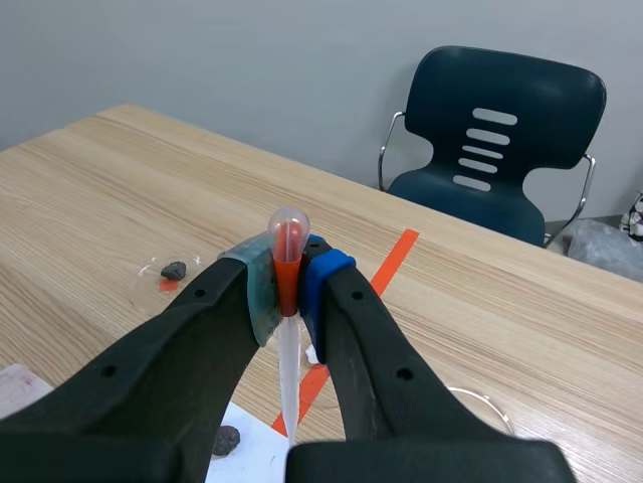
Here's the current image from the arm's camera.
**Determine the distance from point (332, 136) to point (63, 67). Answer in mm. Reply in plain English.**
The segment joining point (332, 136) and point (63, 67) has a length of 734 mm.

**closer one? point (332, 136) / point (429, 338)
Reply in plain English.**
Out of point (332, 136) and point (429, 338), closest to the camera is point (429, 338).

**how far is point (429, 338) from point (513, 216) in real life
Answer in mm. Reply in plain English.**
A straight line from point (513, 216) to point (429, 338) would be 755 mm long.

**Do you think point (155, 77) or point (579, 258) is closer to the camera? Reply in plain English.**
Of point (155, 77) and point (579, 258), the one in front from the camera's view is point (155, 77).

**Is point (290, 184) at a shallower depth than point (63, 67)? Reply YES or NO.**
YES

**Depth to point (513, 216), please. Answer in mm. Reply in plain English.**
The depth of point (513, 216) is 1051 mm.

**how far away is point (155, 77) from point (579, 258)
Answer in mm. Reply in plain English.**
Between point (579, 258) and point (155, 77), the distance is 1600 mm.

